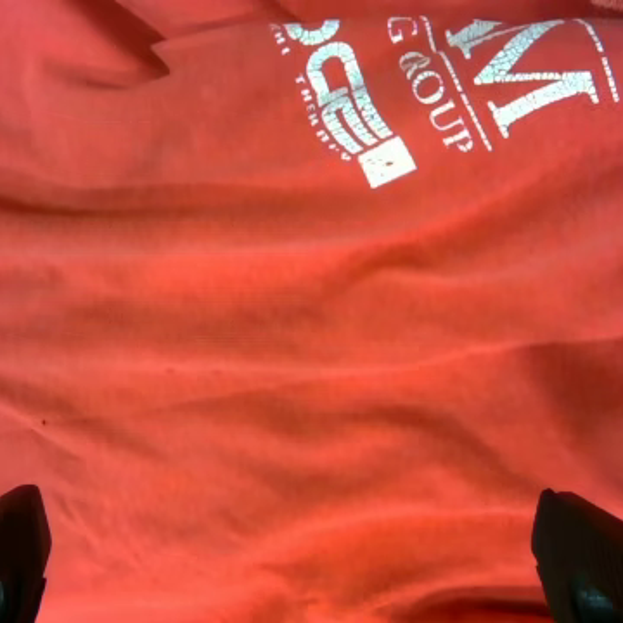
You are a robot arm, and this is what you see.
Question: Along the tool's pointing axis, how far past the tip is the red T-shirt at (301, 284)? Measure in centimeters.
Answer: 11.1

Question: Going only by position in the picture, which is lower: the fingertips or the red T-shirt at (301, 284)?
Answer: the fingertips

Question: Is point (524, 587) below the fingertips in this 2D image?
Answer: yes

